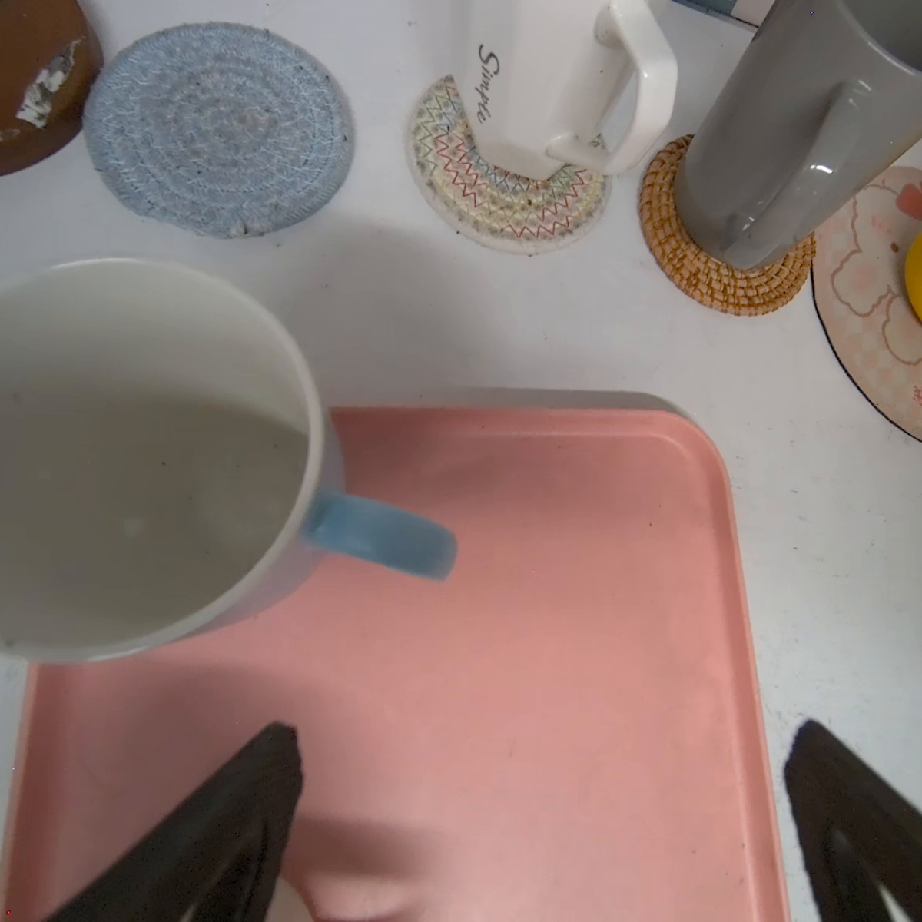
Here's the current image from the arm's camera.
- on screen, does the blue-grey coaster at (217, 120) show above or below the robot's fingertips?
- Above.
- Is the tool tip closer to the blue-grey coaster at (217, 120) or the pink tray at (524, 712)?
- The pink tray.
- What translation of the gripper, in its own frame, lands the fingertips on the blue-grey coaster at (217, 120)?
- Left: 143 mm; up: 107 mm; forward: 215 mm.
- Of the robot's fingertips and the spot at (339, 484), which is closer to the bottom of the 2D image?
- The robot's fingertips.
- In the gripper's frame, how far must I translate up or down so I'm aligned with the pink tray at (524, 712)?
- Down: 98 mm.
